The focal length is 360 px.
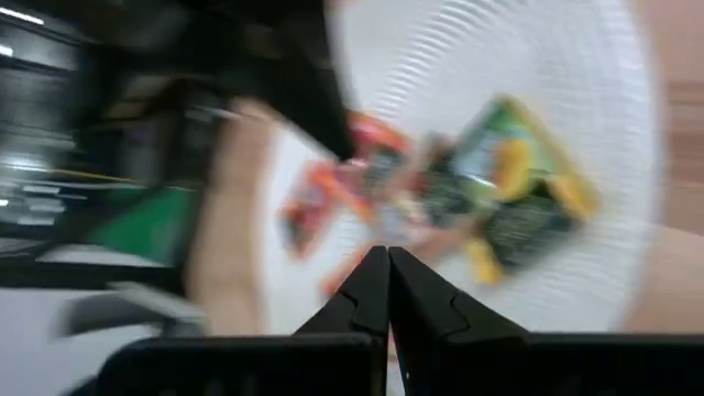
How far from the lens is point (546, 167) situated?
6.14 inches

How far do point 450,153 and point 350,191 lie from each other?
0.305 ft

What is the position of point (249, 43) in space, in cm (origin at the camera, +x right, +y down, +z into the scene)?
(-3.9, -5.5, 12.6)

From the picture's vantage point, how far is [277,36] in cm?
12.5

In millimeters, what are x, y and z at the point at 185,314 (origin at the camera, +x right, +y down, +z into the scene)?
(-276, 184, 567)

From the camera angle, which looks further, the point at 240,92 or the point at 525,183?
the point at 525,183

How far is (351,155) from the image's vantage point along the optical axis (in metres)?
0.142

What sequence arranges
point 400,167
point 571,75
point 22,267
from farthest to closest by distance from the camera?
1. point 22,267
2. point 400,167
3. point 571,75

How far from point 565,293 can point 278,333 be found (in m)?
0.262

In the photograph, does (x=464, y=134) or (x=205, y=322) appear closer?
(x=464, y=134)

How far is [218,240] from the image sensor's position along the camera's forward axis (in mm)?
532

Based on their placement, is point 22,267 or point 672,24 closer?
point 672,24

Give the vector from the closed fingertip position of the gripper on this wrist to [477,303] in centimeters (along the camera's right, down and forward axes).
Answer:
(1.3, 0.2, -4.0)

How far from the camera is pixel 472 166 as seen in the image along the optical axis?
18.9 centimetres

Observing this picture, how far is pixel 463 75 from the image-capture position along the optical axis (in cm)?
21.0

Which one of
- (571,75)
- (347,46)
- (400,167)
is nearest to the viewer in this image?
(571,75)

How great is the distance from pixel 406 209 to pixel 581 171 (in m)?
0.099

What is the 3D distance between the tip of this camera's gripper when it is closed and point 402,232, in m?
0.113

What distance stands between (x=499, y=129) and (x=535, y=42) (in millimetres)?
46

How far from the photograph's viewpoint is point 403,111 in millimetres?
249

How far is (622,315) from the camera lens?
127mm

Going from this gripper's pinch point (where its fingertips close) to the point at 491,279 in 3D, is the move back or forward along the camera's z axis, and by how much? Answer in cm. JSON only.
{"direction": "forward", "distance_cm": 6.0}

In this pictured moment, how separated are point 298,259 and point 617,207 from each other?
0.821ft

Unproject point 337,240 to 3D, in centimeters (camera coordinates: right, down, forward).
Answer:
(-1.6, 3.2, 28.1)

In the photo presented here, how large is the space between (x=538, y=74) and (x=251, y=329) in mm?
355

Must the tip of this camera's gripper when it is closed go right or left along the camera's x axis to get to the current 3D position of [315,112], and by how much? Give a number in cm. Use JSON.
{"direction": "left", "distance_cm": 2.7}

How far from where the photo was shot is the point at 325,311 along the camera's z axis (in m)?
0.066
